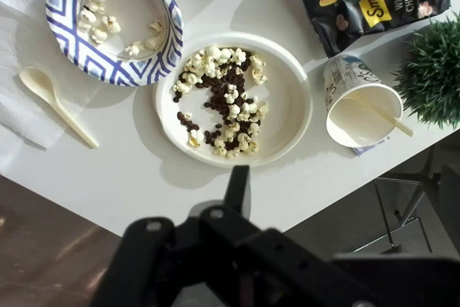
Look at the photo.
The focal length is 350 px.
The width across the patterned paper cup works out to 0.085 m.
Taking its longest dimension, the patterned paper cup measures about 0.128 m.
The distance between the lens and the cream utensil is 0.414 m.
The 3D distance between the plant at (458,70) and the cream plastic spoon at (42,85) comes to 0.521 m.
